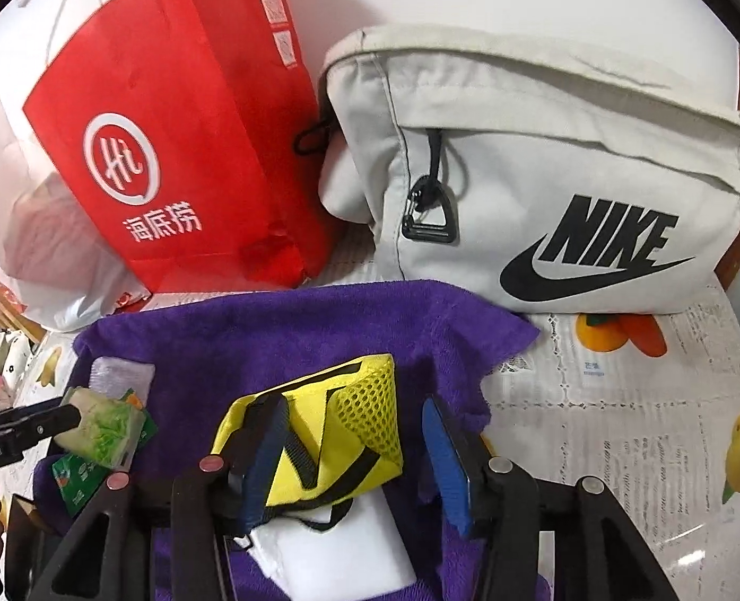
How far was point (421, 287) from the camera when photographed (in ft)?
0.632

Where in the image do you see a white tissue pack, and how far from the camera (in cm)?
(344, 557), 9.8 cm

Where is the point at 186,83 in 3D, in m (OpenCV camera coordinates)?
(-0.101, -0.125, 0.132)

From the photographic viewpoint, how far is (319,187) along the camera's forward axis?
0.222m

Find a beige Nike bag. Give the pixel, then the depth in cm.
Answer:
[562, 180], 13.7 cm

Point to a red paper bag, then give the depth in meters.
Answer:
(180, 159), 0.172 meters

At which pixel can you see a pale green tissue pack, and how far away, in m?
(103, 427), 0.165 m

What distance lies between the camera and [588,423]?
0.506ft

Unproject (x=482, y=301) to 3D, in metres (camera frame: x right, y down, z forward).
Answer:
(0.065, 0.000, 0.181)

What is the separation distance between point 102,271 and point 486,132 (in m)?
0.390

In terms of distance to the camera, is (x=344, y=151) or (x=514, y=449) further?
(x=344, y=151)

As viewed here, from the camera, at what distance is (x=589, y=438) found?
0.148m

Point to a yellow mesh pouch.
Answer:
(339, 435)

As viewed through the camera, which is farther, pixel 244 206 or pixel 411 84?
pixel 244 206

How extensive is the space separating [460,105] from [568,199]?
0.072m

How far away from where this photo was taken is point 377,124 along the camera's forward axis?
16.6 centimetres

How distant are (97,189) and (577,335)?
0.396 metres

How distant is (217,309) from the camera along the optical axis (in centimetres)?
22.2

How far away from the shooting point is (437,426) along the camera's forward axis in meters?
0.095

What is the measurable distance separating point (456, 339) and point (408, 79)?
0.142 metres

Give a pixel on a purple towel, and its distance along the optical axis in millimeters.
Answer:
(296,329), 220 millimeters

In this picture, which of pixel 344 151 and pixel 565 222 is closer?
pixel 565 222

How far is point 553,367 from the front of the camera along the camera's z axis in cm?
18.4
